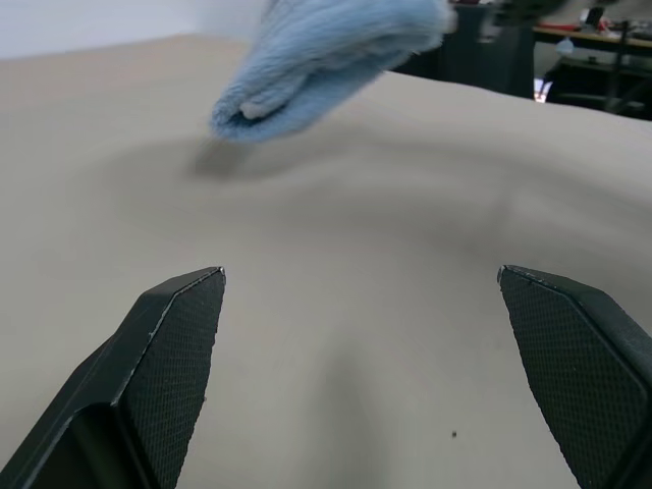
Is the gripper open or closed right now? The gripper is open.
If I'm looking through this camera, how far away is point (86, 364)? It's roughly 6.2 cm from the lens.
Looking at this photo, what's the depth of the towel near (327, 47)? It's roughly 22.1 cm from the lens.
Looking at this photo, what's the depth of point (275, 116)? I'd estimate 25.3 cm.
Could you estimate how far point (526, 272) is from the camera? The depth is 9.1 cm.
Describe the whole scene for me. A folded, fluffy light blue cloth is at the top of the view, above a plain pale surface with soft shadows on it. Two dark, textured gripper fingers come in from the lower left and right. Some dark, blurry items are in the background at the upper right.
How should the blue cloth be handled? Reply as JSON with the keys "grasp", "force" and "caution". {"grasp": "pinch a folded edge between the two fingers", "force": "gentle but firm enough that it doesn't slip", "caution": "move slowly so the cloth doesn't unfold or snag"}
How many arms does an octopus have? An octopus has eight arms.
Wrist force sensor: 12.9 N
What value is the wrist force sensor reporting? 12.9 N
